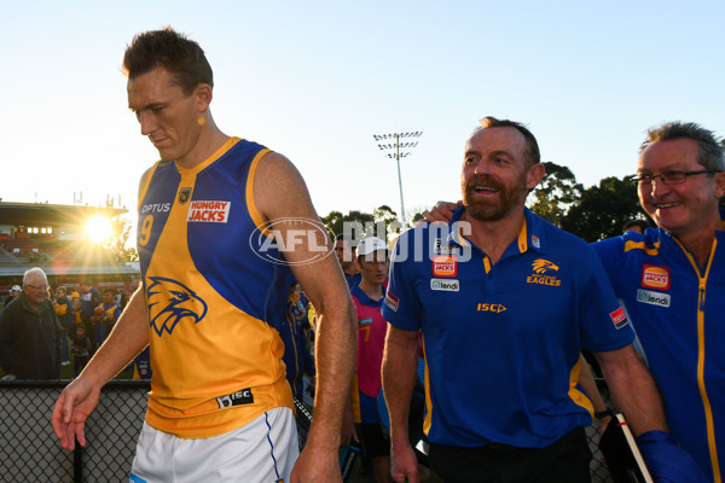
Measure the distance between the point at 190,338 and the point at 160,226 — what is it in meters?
0.47

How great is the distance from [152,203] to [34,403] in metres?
3.74

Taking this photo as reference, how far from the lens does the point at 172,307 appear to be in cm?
203

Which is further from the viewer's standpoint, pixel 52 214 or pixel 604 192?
pixel 52 214

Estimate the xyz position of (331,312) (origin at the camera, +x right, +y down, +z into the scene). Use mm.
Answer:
(-103, 235, 1874)

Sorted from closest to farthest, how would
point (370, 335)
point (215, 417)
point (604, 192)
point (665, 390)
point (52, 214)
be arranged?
point (215, 417) → point (665, 390) → point (370, 335) → point (604, 192) → point (52, 214)

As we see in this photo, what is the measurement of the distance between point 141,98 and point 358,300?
12.5 ft

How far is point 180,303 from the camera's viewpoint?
6.59 ft

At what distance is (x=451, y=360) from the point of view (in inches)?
104

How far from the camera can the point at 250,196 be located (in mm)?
2010

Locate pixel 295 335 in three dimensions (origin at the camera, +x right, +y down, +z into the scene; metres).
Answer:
(-0.61, 0.85, 5.11)

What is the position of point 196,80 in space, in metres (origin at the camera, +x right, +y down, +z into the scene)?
(-0.64, -0.62, 2.16)

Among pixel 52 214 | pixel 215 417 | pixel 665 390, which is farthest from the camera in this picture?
pixel 52 214

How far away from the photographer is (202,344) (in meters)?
1.96

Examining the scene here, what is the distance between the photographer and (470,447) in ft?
8.50

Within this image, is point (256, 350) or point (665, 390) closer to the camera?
point (256, 350)

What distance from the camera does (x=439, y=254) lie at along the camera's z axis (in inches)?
111

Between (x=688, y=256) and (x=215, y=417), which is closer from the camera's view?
(x=215, y=417)

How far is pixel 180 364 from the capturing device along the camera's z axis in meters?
2.00

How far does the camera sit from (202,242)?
201 centimetres

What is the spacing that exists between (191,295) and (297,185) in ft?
1.77

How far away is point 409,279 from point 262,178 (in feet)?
3.67

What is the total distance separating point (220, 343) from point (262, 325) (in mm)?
162
